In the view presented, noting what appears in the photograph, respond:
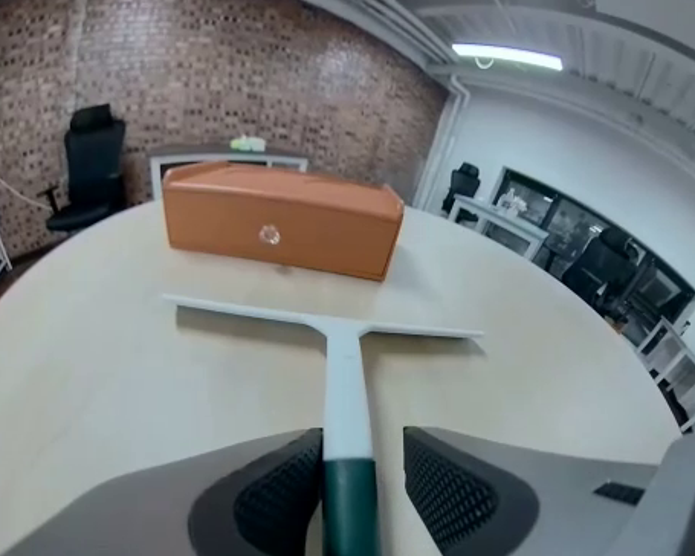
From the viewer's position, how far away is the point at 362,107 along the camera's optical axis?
2.70m

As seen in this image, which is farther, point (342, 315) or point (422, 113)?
point (422, 113)

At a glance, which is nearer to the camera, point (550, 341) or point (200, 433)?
point (200, 433)

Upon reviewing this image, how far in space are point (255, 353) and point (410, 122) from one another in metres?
4.13

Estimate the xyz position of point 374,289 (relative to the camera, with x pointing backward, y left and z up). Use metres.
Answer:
(-0.235, -0.028, -0.011)

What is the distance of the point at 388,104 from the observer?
9.476 ft

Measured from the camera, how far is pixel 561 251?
2.84 m

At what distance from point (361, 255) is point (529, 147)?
421.7 centimetres

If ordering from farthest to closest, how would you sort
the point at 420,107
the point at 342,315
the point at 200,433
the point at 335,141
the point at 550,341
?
1. the point at 420,107
2. the point at 335,141
3. the point at 550,341
4. the point at 342,315
5. the point at 200,433

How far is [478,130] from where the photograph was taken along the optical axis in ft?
10.55

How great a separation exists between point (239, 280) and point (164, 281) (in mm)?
70

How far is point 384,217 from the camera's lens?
21.4 cm

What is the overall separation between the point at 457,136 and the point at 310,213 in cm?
446.7

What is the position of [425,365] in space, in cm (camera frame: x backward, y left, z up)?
(-15.9, -5.9, -6.6)

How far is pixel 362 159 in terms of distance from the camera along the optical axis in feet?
10.36

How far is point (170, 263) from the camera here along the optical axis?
207mm

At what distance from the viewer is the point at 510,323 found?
0.24 m

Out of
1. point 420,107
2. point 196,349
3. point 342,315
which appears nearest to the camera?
point 196,349

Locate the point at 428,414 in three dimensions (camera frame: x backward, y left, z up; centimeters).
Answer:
(-12.4, -5.1, -8.6)

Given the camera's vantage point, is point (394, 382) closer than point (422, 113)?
Yes

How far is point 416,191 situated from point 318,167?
220.0cm

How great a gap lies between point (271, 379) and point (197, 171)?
0.827ft

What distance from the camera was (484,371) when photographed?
16.2 centimetres
